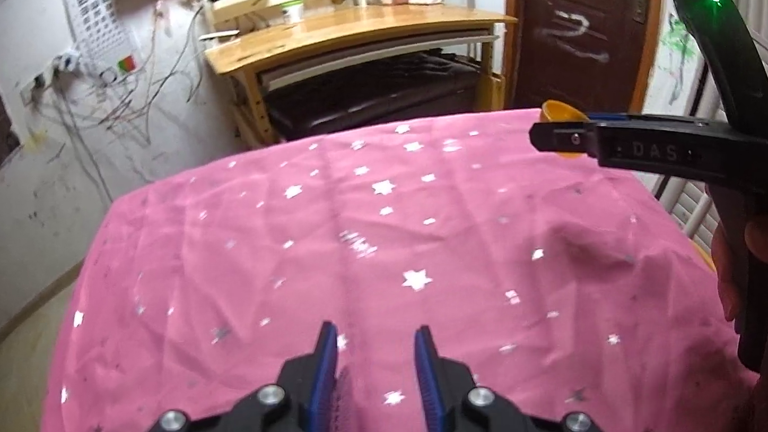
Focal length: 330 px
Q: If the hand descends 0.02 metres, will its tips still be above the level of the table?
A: yep
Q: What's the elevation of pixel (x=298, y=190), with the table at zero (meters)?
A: Its height is 0.00 metres.
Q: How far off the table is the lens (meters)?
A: The camera is at 0.16 metres.
